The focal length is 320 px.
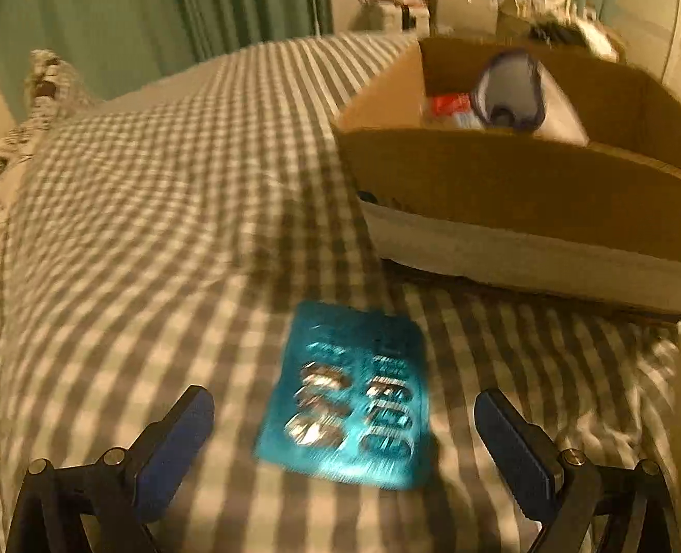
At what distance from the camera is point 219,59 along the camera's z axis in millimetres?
488

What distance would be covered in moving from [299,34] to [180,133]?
1995 millimetres

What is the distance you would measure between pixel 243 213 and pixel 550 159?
20.9cm

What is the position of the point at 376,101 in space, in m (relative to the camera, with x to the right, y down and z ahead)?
(0.018, -0.091, 0.146)

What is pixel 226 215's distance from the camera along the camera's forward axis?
240mm

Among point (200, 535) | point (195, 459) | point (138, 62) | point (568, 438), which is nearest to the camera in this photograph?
point (200, 535)

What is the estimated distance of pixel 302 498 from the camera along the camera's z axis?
3.33 inches

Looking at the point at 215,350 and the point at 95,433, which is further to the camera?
the point at 215,350

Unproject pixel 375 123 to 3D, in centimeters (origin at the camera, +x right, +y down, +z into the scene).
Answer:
(1.8, -7.9, 14.8)

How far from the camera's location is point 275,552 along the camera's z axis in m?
0.07

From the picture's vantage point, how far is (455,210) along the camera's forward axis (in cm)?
13.0

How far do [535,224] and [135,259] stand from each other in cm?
21.6

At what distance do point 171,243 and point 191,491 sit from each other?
0.546 ft

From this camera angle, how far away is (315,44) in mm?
456

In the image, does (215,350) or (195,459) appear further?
(215,350)

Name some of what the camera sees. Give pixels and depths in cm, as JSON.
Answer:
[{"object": "checked bedcover", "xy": [149, 205], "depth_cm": 23.0}, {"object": "teal blister pack", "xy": [351, 395], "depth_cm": 12.6}, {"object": "box", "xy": [537, 189], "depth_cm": 10.3}]

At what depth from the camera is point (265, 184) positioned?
257 millimetres

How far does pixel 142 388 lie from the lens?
99 mm
